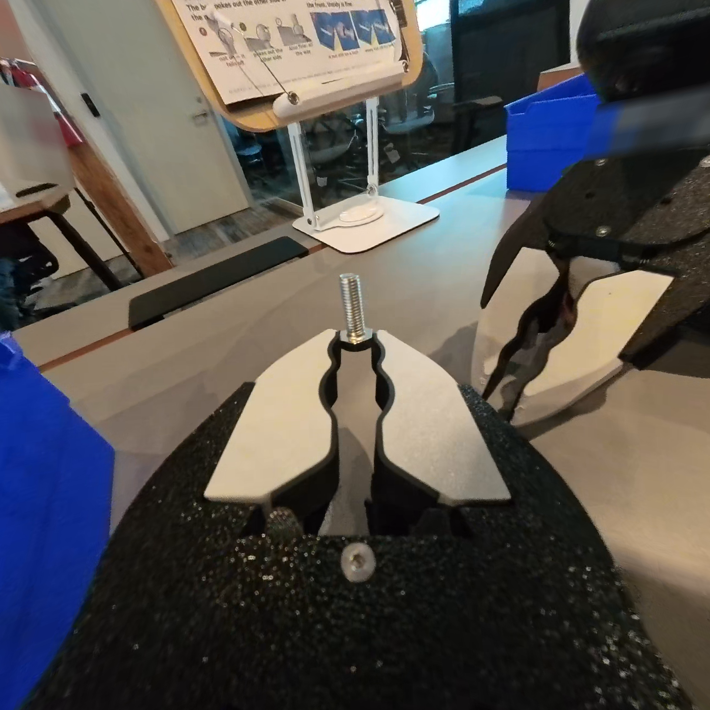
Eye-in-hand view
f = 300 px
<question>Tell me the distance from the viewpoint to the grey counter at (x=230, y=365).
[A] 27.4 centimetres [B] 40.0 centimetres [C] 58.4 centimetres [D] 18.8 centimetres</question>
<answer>A</answer>
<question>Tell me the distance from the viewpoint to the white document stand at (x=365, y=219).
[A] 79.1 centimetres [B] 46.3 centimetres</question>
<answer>B</answer>
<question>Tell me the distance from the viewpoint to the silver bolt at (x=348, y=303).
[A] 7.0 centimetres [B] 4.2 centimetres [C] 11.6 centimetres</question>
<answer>C</answer>
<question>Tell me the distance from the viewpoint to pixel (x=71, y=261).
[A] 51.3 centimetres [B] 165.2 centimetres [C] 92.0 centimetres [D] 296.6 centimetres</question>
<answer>D</answer>
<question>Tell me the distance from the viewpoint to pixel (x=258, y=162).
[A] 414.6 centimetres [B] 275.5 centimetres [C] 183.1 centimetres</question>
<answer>A</answer>
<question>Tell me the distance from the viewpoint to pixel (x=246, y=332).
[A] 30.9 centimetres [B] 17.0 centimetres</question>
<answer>A</answer>
